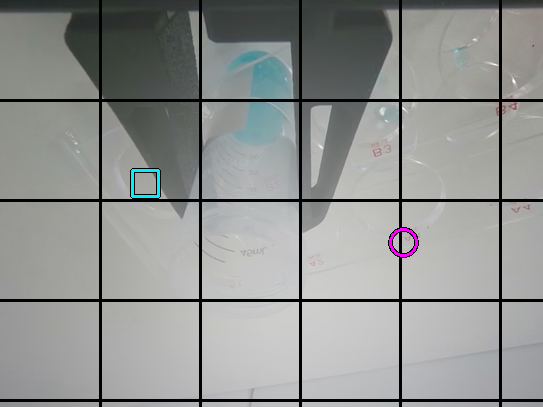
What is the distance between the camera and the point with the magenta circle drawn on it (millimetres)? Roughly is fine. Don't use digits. Two hundred ten millimetres.
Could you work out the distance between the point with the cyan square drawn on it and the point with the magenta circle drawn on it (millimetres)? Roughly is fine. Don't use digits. One hundred fifty-two millimetres.
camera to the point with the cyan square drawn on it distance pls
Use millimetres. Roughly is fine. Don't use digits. Two hundred twelve millimetres.
